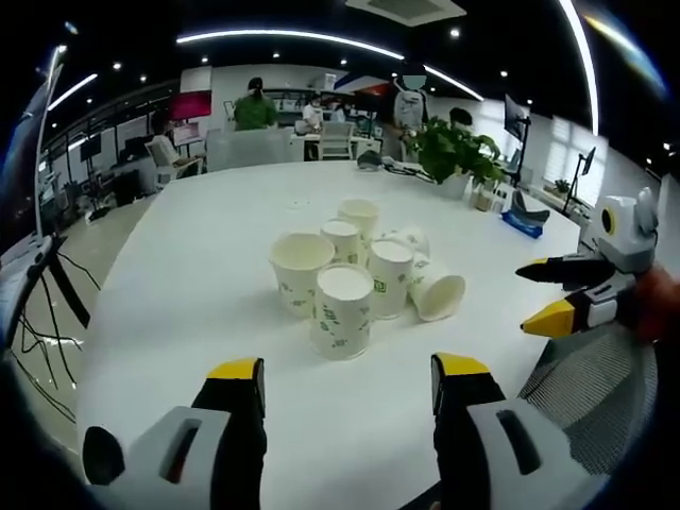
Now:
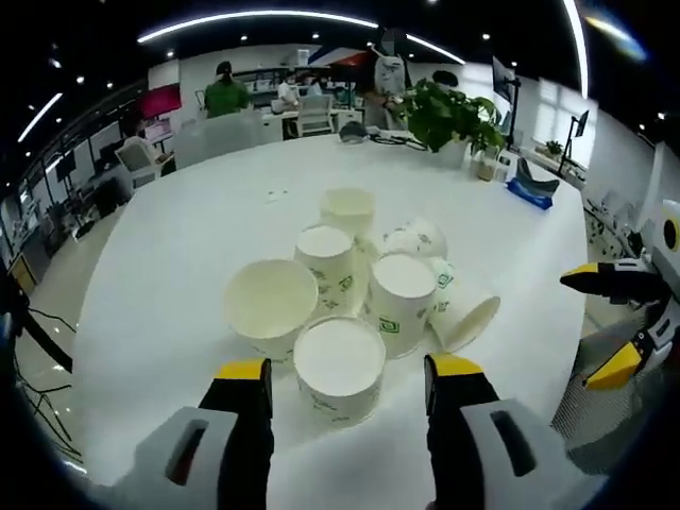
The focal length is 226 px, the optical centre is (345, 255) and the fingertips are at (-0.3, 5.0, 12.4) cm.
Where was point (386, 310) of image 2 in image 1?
[377, 272]
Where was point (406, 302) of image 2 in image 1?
[391, 265]
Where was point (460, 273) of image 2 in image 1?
[436, 263]
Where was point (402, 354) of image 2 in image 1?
[389, 316]
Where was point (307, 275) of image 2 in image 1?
[327, 243]
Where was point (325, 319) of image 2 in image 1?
[336, 265]
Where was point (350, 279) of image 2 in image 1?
[355, 257]
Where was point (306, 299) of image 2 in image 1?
[325, 254]
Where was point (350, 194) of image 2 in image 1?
[359, 203]
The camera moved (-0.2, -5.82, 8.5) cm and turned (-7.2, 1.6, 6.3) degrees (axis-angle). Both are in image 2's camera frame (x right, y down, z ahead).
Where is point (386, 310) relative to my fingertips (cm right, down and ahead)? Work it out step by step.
Match in image 1: (377, 272)
Lens distortion: small
Corrected for the turn = (377, 272) rotated by (7.2, -1.6, -6.3) degrees = (371, 240)
Shift in y = 240 - 310 = -70 px
Pixels from centre = 240 - 255 = -15 px
Depth = (focal length * move down - pixels from centre * move ahead) / shift = (226 * (-5.82) - (-15) * 8.5) / (-70) = (-1315.32 - (-127.5)) / (-70) = -1187.82 / (-70) = 17.0 cm
Right of the camera ~ 3.2 cm
Down from the camera ~ 4.3 cm
Offset = (right, down, depth) - fingertips = (3.2, 4.3, 17.0) - (-0.3, 5.0, 12.4) = (3.5, -0.7, 4.6) cm
Between the fingers? no
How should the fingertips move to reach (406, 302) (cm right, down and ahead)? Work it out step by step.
Match in image 1: (391, 265)
Lens distortion: small
Corrected for the turn = (391, 265) rotated by (7.2, -1.6, -6.3) degrees = (384, 232)
Shift in y = 232 - 302 = -70 px
Pixels from centre = 232 - 255 = -23 px
Depth = (focal length * move down - pixels from centre * move ahead) / shift = (226 * (-5.82) - (-23) * 8.5) / (-70) = (-1315.32 - (-195.5)) / (-70) = -1119.82 / (-70) = 16.0 cm
Right of the camera ~ 4.5 cm
Down from the camera ~ 3.5 cm
Offset = (right, down, depth) - fingertips = (4.5, 3.5, 16.0) - (-0.3, 5.0, 12.4) = (4.8, -1.5, 3.6) cm
Between the fingers? no
